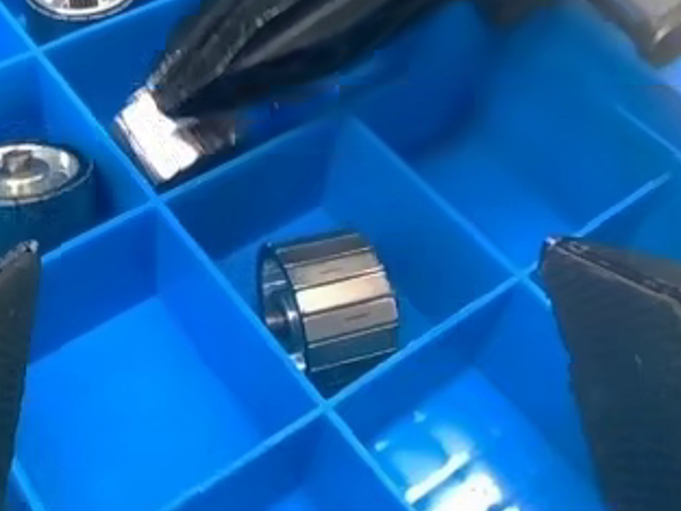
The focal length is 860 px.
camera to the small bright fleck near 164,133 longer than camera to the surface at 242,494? Yes.
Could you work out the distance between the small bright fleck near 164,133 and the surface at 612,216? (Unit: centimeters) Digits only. 10.1
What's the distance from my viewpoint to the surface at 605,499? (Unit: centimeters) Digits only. 9.8
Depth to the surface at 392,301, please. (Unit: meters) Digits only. 0.178
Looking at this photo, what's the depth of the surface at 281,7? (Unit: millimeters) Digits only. 171
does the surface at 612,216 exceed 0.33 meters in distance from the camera No.
